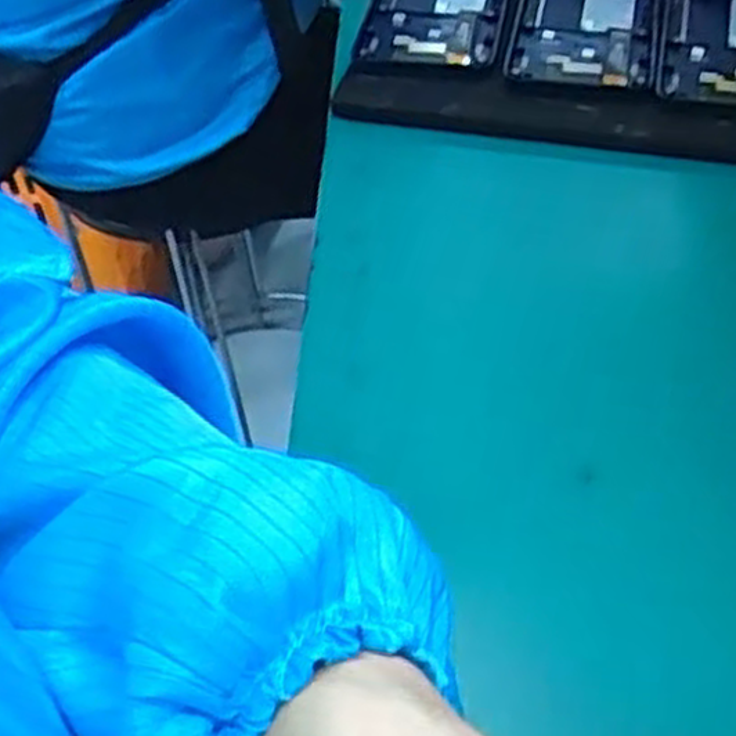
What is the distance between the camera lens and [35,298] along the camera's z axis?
0.315 metres

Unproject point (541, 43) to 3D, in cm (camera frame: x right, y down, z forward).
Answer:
(9.8, -18.3, 58.5)

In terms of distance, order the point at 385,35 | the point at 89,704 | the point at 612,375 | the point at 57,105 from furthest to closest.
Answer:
the point at 57,105, the point at 385,35, the point at 612,375, the point at 89,704

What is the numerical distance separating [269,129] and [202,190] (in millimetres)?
97

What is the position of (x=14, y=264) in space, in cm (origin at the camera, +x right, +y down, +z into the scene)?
(-10.7, -3.2, 33.0)

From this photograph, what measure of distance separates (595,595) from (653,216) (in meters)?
0.198

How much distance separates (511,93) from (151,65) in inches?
14.17

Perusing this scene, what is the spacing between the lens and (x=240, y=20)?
0.825 metres

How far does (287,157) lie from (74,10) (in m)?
0.209

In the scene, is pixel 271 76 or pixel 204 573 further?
pixel 271 76

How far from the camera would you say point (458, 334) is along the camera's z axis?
1.717 ft

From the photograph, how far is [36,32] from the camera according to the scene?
774 mm

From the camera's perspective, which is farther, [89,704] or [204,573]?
[89,704]

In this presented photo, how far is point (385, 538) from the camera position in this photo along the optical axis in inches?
9.47

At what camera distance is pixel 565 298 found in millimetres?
517

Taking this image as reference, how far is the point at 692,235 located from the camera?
0.513m

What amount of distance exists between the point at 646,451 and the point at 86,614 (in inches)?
13.53

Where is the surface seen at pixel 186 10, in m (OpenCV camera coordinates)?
(-0.136, -0.269, 0.801)

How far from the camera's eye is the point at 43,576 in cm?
23.8

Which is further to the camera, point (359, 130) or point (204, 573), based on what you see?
point (359, 130)

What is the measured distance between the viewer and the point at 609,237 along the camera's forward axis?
21.17 inches

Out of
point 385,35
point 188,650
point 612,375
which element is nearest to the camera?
point 188,650

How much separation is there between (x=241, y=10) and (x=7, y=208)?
53.4 cm
